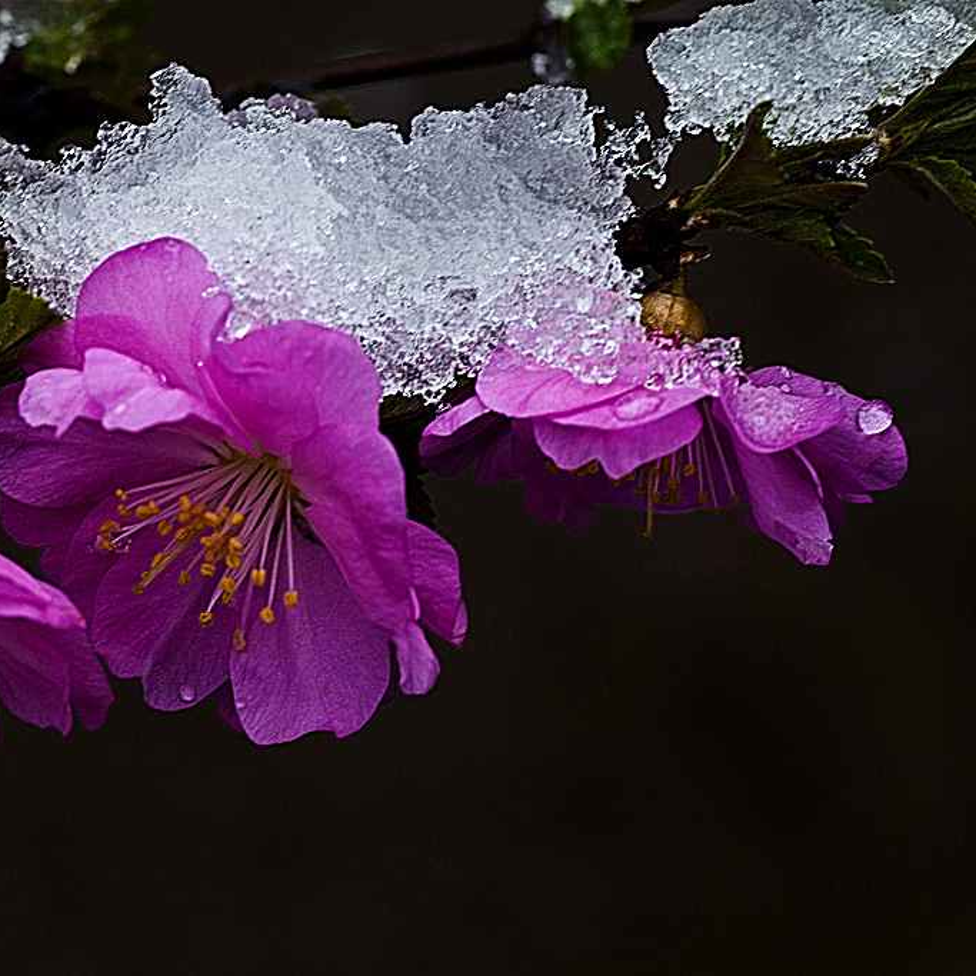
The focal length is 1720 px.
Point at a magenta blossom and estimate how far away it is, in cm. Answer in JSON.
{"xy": [223, 502], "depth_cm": 12.1}
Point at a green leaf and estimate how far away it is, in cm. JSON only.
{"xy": [768, 180], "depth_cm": 11.0}
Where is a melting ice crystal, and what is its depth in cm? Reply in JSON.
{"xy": [346, 225], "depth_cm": 11.6}
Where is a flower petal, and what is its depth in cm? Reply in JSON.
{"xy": [77, 456], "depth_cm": 11.5}
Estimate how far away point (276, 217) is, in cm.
11.4
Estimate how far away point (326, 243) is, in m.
0.114
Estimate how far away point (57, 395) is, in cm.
10.3
